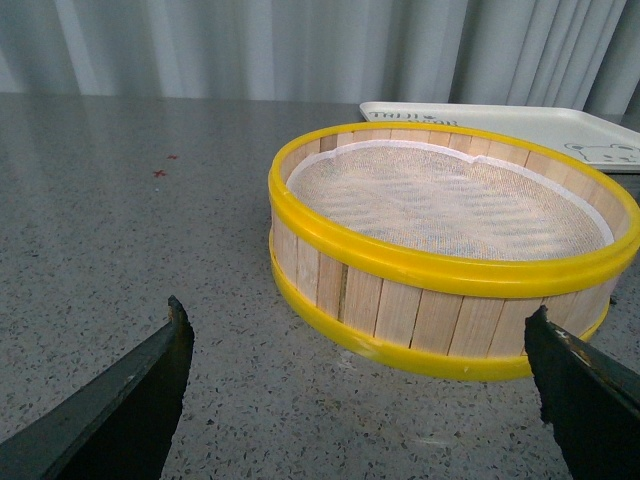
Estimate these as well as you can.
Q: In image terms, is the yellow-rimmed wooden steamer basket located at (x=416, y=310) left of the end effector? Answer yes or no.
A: No.
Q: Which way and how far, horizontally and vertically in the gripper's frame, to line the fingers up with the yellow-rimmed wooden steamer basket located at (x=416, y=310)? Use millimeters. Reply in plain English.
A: To line the gripper up with the yellow-rimmed wooden steamer basket located at (x=416, y=310) in its own frame, it should move 35 millimetres right and 46 millimetres down.
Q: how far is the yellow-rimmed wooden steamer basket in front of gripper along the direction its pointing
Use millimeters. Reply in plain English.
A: The fingertips would draw level with the yellow-rimmed wooden steamer basket after a forward move of 64 millimetres.
